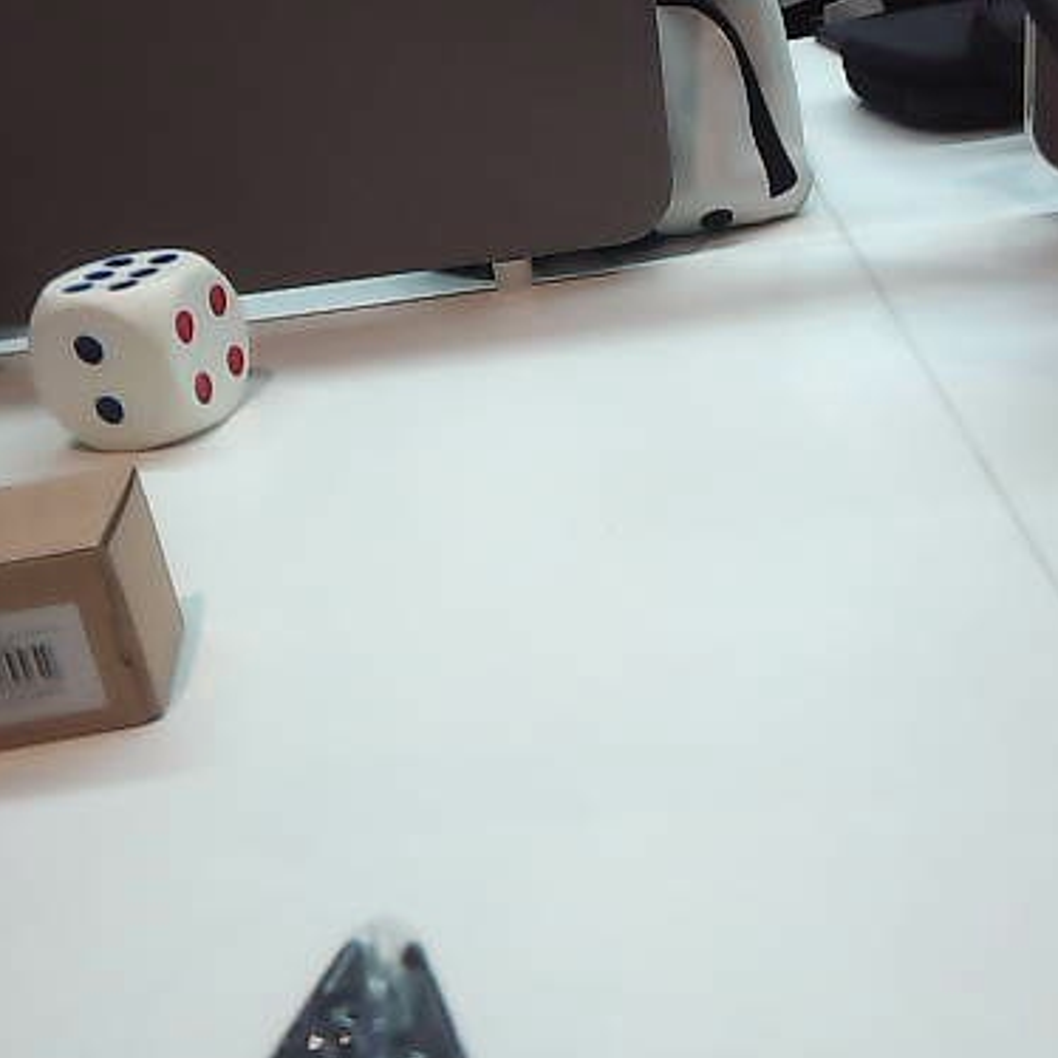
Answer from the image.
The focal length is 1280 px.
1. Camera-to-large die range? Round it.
Maybe 62 cm.
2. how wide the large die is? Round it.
Around 11 cm across.
